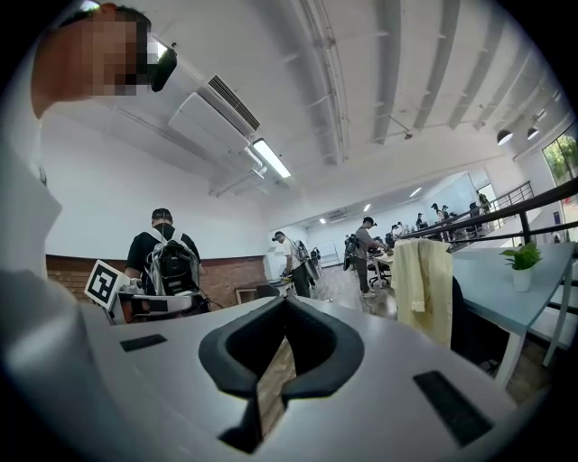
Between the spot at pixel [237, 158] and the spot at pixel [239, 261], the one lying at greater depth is the spot at pixel [239, 261].
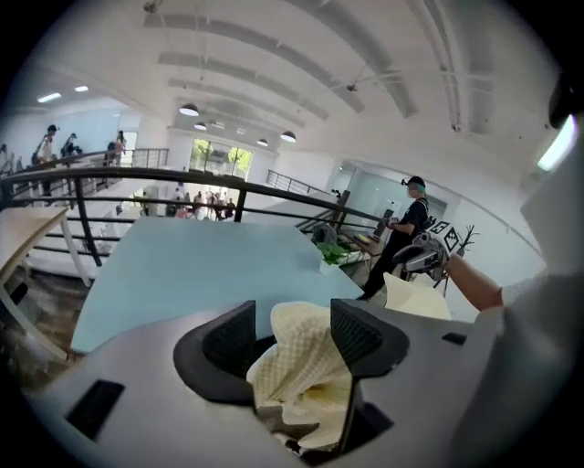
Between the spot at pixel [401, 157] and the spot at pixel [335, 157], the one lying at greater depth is the spot at pixel [335, 157].
